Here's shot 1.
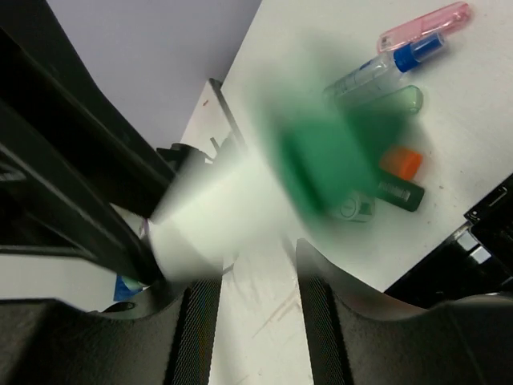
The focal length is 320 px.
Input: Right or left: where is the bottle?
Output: right
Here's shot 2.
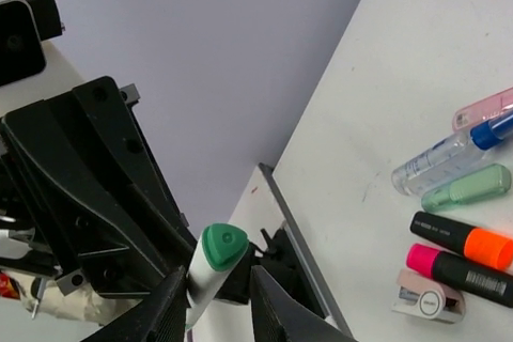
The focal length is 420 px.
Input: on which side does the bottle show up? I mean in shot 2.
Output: right
